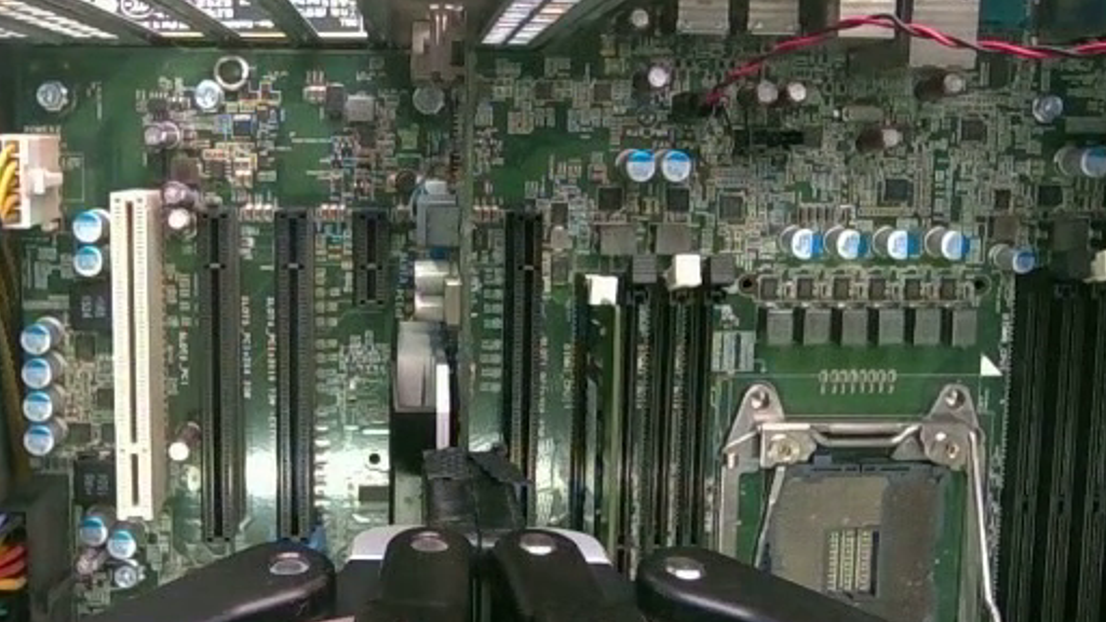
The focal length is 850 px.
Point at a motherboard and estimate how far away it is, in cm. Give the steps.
Pixel: (720, 314)
Edges: (25, 286), (1011, 331)
Size in the image = sqrt((1011 - 25)^2 + (331 - 286)^2) = 987 px
Real size: about 27.3 cm
Distance from the camera = focal length * real size / size in the image = 850 * 27.3 / 987 = 23.5 cm
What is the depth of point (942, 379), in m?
0.237
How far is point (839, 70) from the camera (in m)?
0.230
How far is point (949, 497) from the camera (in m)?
0.239
